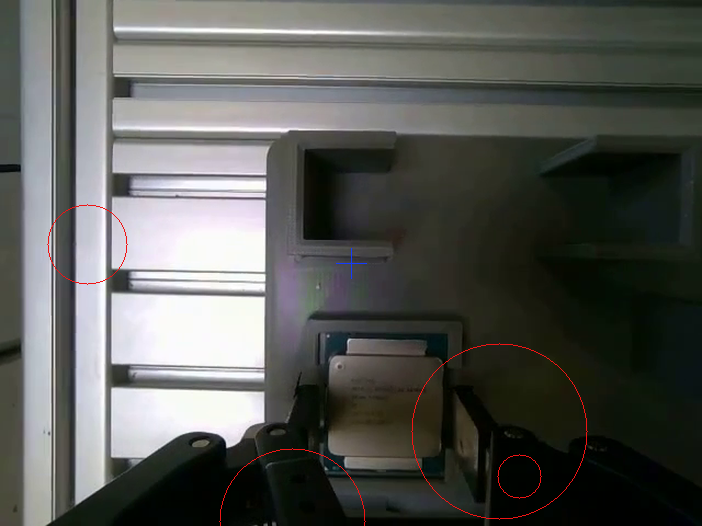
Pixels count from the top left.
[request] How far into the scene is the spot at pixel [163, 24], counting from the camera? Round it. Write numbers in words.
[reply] Seventeen centimetres.
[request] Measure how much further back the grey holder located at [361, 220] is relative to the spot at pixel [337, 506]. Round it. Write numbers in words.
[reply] Nine centimetres.
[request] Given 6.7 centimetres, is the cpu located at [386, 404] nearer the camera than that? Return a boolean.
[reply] False
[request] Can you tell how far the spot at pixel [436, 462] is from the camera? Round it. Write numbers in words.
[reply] Sixteen centimetres.
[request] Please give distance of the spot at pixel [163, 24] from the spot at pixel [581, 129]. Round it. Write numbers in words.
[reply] Seventeen centimetres.
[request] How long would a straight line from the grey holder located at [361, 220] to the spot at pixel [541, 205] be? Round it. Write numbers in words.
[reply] Seven centimetres.
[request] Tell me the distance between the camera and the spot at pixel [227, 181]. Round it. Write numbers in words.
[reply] Eighteen centimetres.
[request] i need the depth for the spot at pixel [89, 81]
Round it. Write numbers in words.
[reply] Eighteen centimetres.
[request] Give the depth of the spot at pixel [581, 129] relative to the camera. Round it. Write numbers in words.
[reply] Seventeen centimetres.
